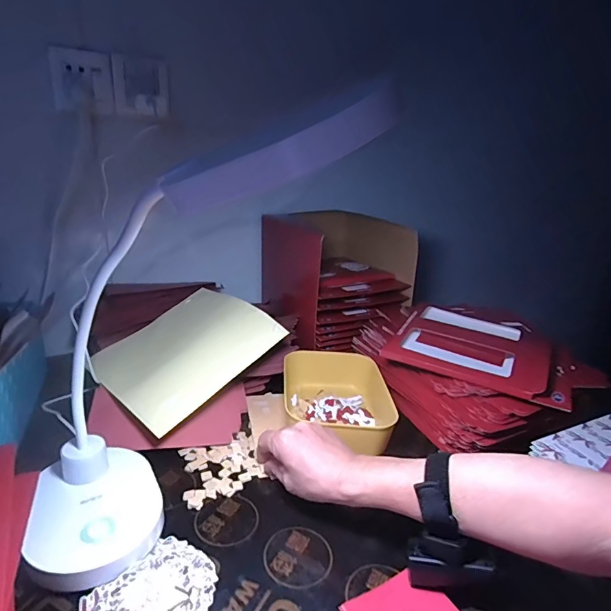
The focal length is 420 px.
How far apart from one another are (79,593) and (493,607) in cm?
34.1

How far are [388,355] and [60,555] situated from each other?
1.406 feet

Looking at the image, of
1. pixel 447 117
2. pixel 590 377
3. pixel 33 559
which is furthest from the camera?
pixel 590 377

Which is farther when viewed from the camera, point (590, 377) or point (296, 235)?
point (296, 235)

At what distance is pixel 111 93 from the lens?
0.666 meters

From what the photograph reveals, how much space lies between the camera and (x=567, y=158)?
362mm

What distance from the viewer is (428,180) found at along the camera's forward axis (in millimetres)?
651

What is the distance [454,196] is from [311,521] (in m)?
0.477

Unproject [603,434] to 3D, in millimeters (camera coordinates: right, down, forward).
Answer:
(363, 158, 517)

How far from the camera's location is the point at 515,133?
423 mm

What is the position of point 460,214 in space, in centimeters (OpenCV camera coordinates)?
(23.6, -13.8, 64.2)

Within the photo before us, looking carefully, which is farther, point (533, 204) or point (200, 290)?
point (200, 290)

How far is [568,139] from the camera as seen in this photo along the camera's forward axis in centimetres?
34.4

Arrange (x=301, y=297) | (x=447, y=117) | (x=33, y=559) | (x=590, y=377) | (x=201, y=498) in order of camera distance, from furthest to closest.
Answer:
(x=301, y=297)
(x=590, y=377)
(x=447, y=117)
(x=201, y=498)
(x=33, y=559)

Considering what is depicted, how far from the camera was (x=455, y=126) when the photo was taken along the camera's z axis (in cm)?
52.8

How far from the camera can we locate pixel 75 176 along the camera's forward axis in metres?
0.672

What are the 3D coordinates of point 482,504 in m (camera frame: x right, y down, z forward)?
(0.136, 0.153, 0.325)

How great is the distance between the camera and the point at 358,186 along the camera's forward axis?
789 millimetres

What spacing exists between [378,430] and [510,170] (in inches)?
12.98

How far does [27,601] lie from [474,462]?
0.381 m

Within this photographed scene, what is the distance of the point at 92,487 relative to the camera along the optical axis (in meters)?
0.420

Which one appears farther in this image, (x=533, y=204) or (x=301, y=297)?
(x=301, y=297)

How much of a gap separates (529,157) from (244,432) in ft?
1.492
